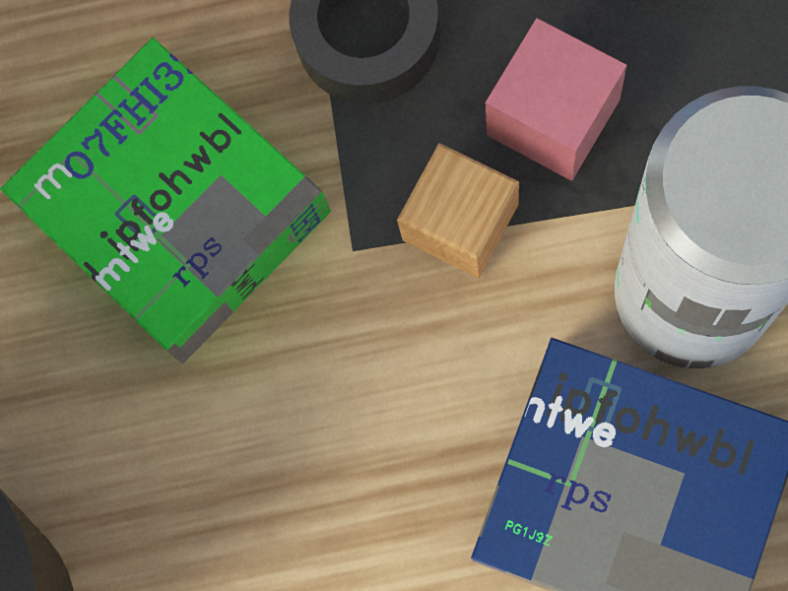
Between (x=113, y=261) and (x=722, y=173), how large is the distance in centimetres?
21.4

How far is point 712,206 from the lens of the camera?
39.2 centimetres

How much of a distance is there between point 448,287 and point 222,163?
0.088 meters

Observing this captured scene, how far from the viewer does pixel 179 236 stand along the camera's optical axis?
513mm

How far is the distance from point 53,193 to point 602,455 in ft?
0.662

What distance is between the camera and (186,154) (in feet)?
1.702

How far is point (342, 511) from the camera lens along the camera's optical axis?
1.693ft

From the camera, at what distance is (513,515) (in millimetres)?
483

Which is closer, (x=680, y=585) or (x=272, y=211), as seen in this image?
(x=680, y=585)

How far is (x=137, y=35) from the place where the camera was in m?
0.559

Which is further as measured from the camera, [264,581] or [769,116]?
[264,581]

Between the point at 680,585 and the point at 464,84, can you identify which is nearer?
the point at 680,585

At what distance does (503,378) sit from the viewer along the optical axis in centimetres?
52.2

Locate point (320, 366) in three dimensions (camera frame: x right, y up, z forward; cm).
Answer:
(-2.5, -2.4, 52.7)

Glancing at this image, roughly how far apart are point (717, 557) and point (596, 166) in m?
0.141

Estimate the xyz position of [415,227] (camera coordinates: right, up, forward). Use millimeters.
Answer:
(7, 22, 504)

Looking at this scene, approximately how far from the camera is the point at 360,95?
536 millimetres

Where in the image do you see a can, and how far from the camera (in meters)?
[709,230], 0.391 meters

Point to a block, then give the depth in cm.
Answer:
(554, 98), 50.5 cm
